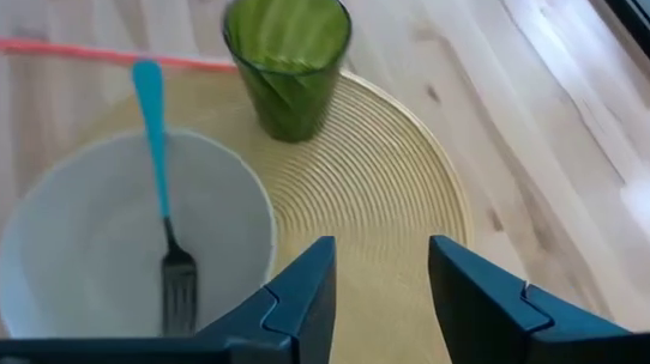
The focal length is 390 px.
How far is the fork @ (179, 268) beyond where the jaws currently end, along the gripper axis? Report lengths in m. 0.16 m
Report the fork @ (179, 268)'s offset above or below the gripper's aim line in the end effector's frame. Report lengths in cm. 11 cm down
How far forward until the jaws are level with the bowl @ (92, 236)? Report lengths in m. 0.18 m
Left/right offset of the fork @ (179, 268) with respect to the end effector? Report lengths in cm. 15 cm left
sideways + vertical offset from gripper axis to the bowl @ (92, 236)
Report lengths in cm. 22 cm left, 9 cm down
